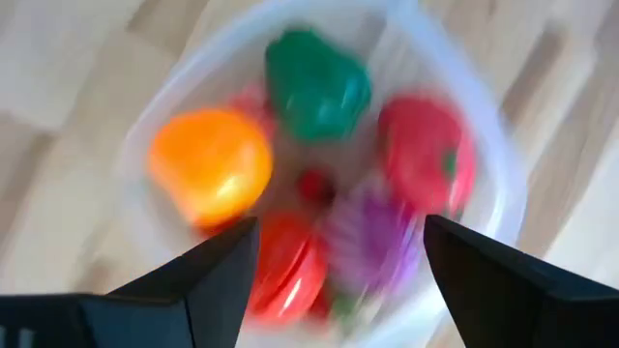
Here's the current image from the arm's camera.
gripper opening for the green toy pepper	5.0 cm
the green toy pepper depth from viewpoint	14.0 cm
